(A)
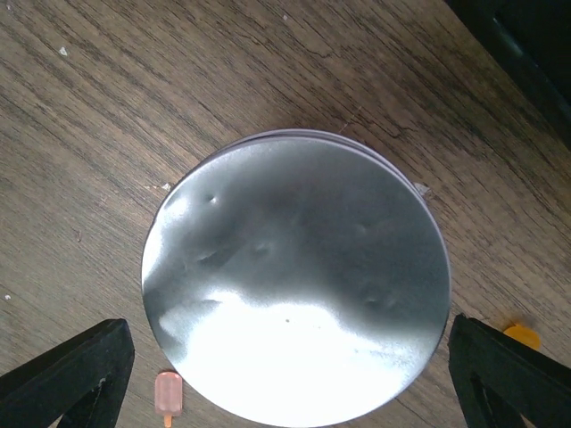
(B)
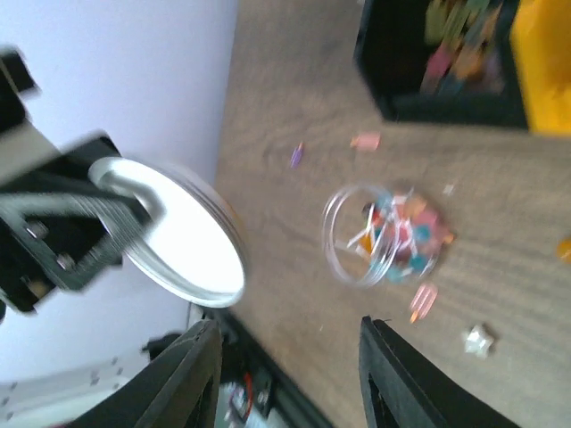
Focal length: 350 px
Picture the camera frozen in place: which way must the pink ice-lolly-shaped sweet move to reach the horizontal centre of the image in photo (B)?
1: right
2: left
2: left
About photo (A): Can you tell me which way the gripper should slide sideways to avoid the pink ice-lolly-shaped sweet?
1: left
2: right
2: right
